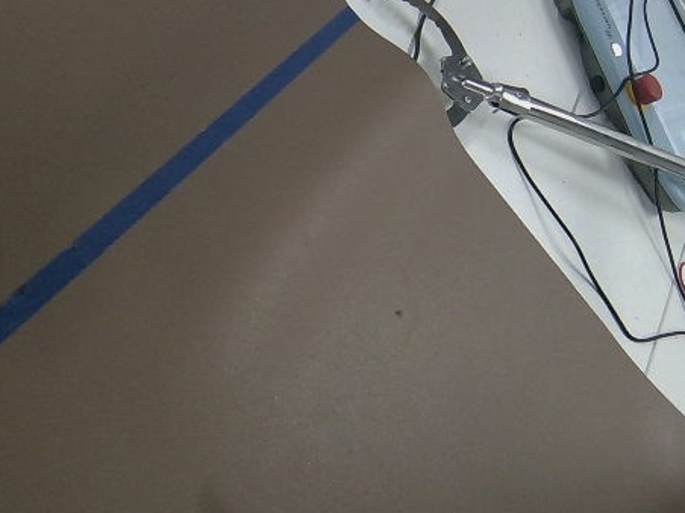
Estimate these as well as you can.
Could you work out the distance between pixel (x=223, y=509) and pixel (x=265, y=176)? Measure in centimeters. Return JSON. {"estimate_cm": 14.0}
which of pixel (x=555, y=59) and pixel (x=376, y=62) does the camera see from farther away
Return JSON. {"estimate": "pixel (x=555, y=59)"}
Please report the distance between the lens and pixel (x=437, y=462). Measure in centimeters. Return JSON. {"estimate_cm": 33.2}
